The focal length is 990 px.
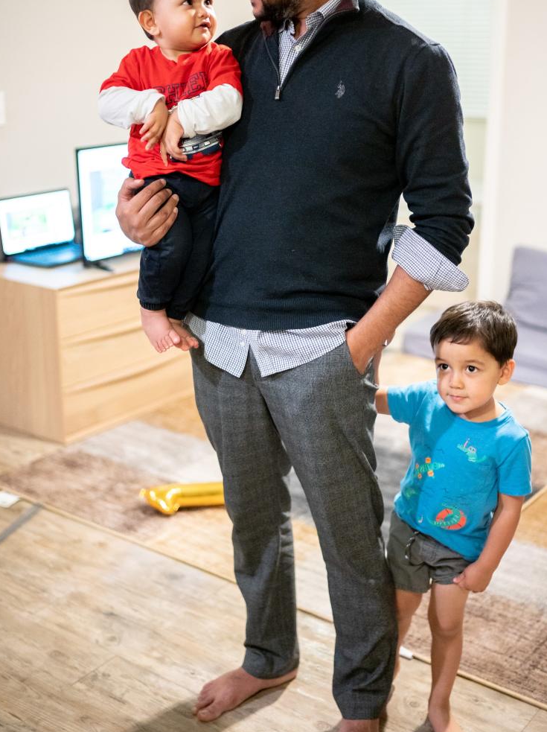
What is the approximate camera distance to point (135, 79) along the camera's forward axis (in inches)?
72.4

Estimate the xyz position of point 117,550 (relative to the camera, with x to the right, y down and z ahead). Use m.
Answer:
(-0.44, 0.52, 2.83)

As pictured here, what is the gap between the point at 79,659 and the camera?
235 cm

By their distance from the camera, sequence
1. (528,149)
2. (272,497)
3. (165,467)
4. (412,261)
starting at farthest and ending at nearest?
(528,149) > (165,467) > (272,497) > (412,261)

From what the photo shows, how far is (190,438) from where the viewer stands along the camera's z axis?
3.62m

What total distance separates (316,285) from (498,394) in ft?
8.52

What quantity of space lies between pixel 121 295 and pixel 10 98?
0.84m

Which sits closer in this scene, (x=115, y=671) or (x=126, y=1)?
(x=115, y=671)

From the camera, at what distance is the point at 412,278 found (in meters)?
1.64

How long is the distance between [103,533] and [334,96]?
67.3 inches

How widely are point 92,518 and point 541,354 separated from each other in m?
2.16

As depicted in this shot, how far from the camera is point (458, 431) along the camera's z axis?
6.08ft

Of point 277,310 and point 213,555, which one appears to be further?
point 213,555

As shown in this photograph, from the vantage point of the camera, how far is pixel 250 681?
2.19m

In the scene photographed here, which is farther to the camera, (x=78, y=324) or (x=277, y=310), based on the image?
(x=78, y=324)

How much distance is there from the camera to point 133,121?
1792mm

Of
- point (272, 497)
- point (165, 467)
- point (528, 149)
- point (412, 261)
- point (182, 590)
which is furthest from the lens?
point (528, 149)

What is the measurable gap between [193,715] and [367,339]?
968 millimetres

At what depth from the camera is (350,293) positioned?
5.68 ft

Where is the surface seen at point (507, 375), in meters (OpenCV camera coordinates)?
(0.44, 0.02, 1.86)

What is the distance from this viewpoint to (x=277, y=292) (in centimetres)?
173

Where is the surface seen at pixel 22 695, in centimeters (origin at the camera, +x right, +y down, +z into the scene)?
(-55, 72, 222)

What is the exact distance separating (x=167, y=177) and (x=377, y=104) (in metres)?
0.42
